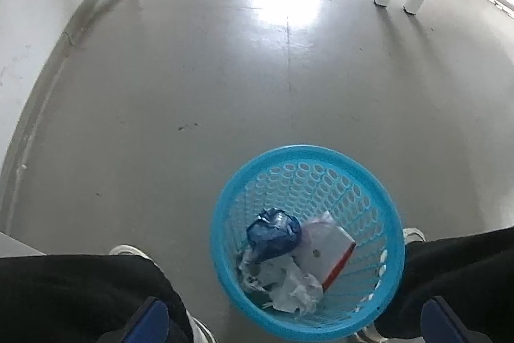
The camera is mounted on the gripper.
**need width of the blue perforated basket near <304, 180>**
approximately 26.8cm

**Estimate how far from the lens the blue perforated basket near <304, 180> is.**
approximately 51.0cm

